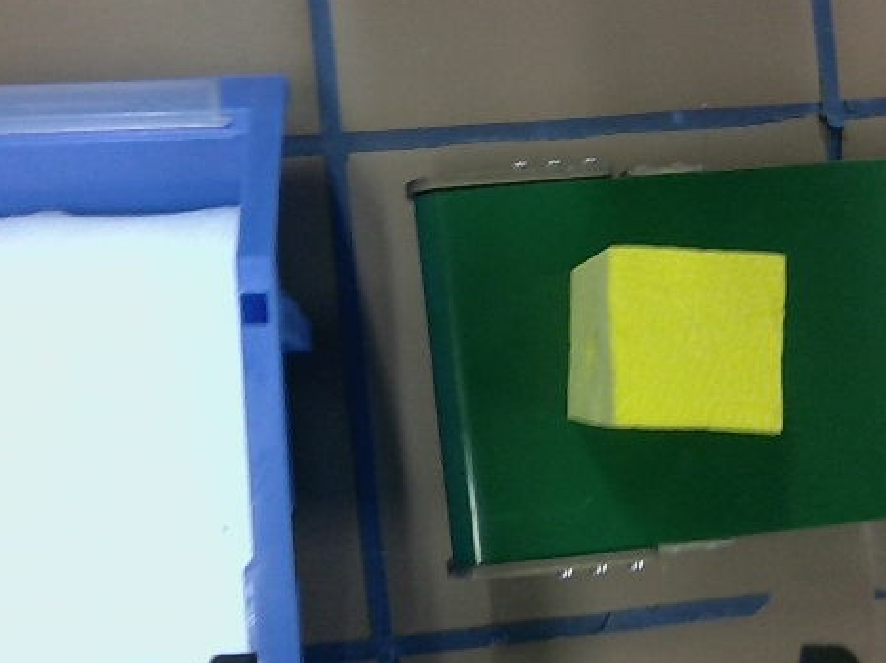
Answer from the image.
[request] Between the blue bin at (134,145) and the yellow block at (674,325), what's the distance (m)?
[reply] 0.215 metres.
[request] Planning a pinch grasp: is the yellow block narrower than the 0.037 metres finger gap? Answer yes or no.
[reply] No.
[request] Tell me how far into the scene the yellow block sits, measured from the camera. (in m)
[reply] 0.304 metres.
